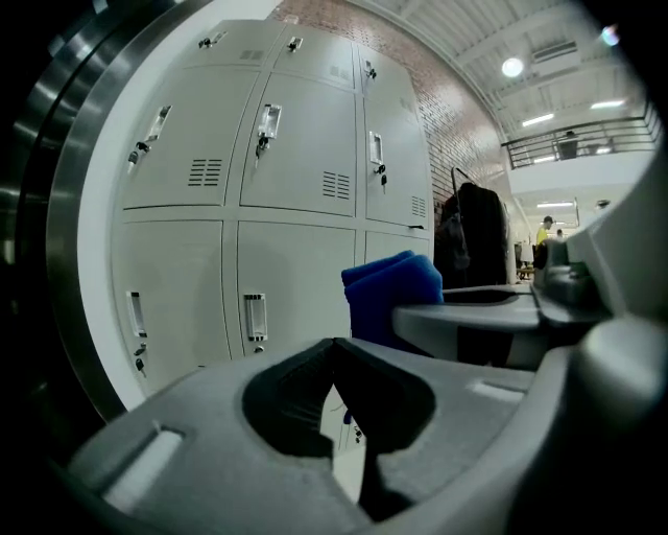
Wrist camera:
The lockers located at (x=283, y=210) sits 311mm from the camera.
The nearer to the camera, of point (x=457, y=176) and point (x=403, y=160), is point (x=403, y=160).
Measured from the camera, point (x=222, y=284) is 276mm away.
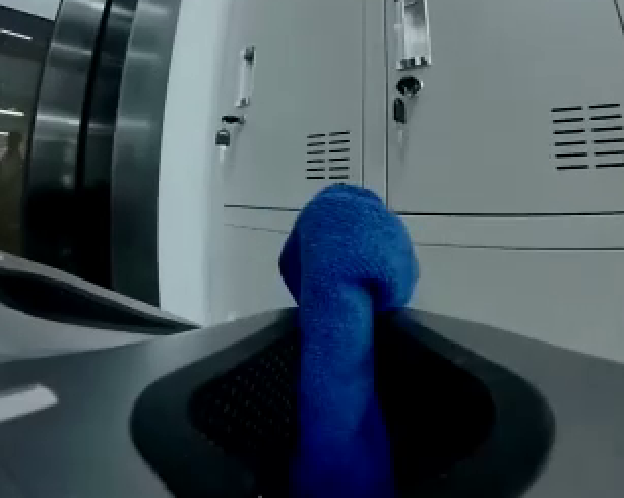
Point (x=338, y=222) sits 96mm from the camera.
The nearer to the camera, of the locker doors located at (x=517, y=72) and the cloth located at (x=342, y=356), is the cloth.
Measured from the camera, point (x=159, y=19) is 394mm away.
